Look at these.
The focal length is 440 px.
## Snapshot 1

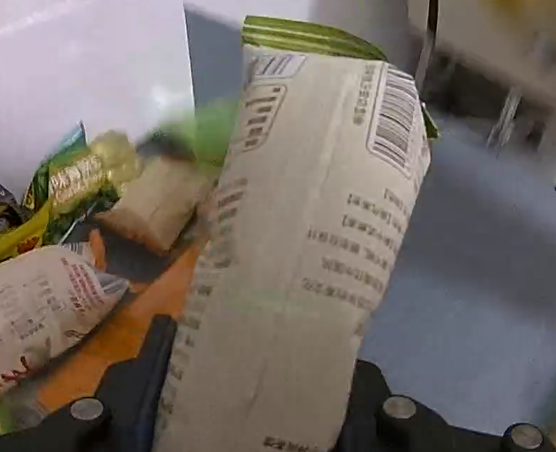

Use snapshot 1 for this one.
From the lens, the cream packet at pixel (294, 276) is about 79 millimetres away.
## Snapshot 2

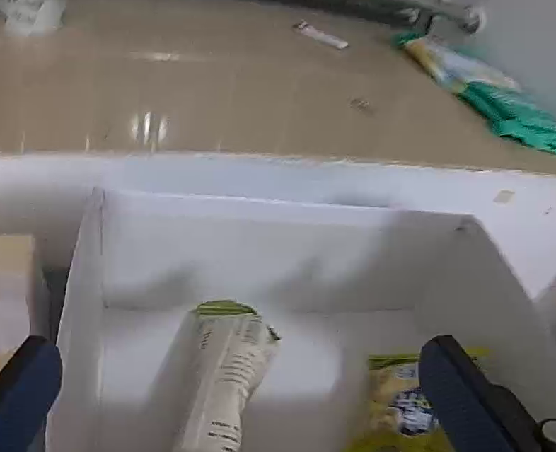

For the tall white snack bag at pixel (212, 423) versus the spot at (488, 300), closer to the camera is the tall white snack bag at pixel (212, 423).
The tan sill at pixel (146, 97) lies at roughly 355 millimetres from the camera.
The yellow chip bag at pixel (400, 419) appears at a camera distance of 257 millimetres.
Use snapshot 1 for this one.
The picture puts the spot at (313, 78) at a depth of 93 millimetres.
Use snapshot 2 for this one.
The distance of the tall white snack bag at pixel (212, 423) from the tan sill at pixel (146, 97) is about 270 millimetres.
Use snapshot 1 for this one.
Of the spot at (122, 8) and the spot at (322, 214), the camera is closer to the spot at (322, 214).
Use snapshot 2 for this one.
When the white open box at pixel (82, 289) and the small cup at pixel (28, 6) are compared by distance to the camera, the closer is the white open box.
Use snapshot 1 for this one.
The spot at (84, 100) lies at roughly 252 millimetres from the camera.
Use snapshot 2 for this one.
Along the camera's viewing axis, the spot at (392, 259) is 340 millimetres out.
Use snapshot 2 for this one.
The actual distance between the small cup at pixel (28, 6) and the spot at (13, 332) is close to 404 millimetres.
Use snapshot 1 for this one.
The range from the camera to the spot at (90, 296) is 162 millimetres.
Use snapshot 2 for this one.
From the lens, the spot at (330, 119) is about 405 millimetres away.
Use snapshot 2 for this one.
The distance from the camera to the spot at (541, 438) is 68 millimetres.
